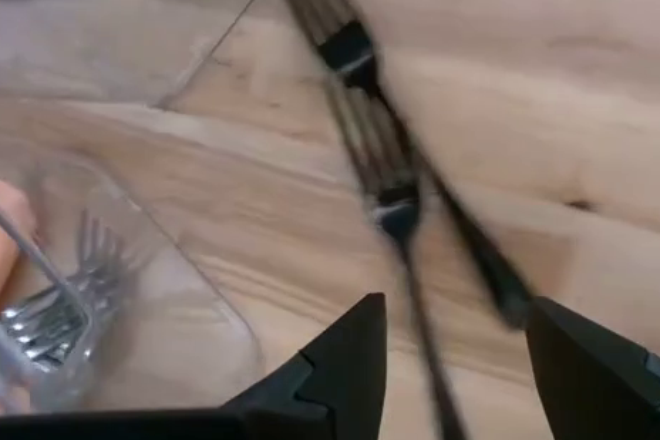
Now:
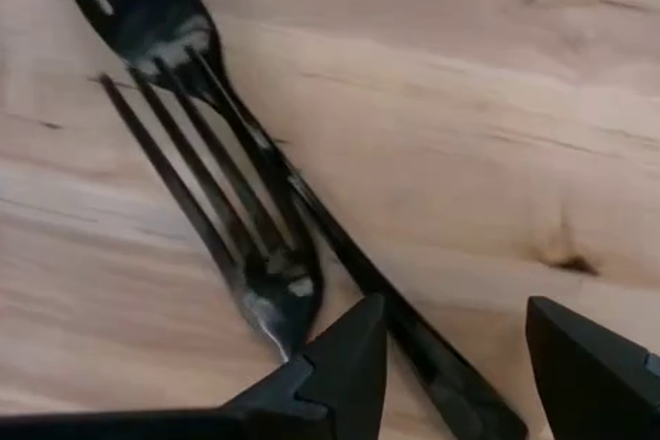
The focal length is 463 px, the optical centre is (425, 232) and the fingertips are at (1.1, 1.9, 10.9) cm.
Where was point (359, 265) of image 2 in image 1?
[448, 197]
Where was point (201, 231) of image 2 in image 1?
[352, 171]
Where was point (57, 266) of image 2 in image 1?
[266, 188]
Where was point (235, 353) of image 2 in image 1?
[364, 248]
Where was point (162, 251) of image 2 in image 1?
[327, 181]
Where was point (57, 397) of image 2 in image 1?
[260, 270]
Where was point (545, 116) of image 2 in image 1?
[566, 110]
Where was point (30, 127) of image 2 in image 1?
[261, 106]
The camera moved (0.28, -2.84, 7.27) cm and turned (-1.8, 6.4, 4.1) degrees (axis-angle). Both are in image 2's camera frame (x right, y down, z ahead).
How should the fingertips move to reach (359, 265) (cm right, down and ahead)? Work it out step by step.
In image 1: (448, 197)
Lens distortion: small
Without the rotation = (448, 197) rotated by (1.8, -6.4, -4.1) degrees = (393, 183)
Parallax in y = 183 − 265 = -82 px
Pixels from centre = 183 − 232 = -49 px
Depth = (focal length × move down − pixels from centre × move ahead) / parallax = (463 × (-2.84) − (-49) × 7.27) / (-82) = (-1314.92 − (-356.23)) / (-82) = -958.69 / (-82) = 11.7 cm
Right of the camera = (x − centre x) × depth / focal length = (359 − 425) × 11.7 / 463 = -1.7 cm
Down from the camera = (y − centre y) × depth / focal length = (265 − 232) × 11.7 / 463 = 0.8 cm
From the fingertips = (right, down, depth) − fingertips = (-1.7, 0.8, 11.7) − (1.1, 1.9, 10.9) = (-2.8, -1.1, 0.8) cm
Between the fingers? maybe
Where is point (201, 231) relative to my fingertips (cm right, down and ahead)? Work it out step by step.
In image 1: (352, 171)
Lens distortion: small
Without the rotation = (352, 171) rotated by (1.8, -6.4, -4.1) degrees = (293, 162)
Parallax in x = 293 − 201 = 92 px
Pixels from centre = 293 − 425 = -132 px
Depth = (focal length × move right − pixels from centre × move ahead) / parallax = (463 × 0.28 − (-132) × 7.27) / 92 = (129.64 − (-959.64)) / 92 = 1089.28 / 92 = 11.8 cm
Right of the camera = (x − centre x) × depth / focal length = (201 − 425) × 11.8 / 463 = -5.7 cm
Down from the camera = (y − centre y) × depth / focal length = (231 − 232) × 11.8 / 463 = 0.0 cm
From the fingertips = (right, down, depth) − fingertips = (-5.7, 0.0, 11.8) − (1.1, 1.9, 10.9) = (-6.8, -1.9, 0.9) cm
Between the fingers? no
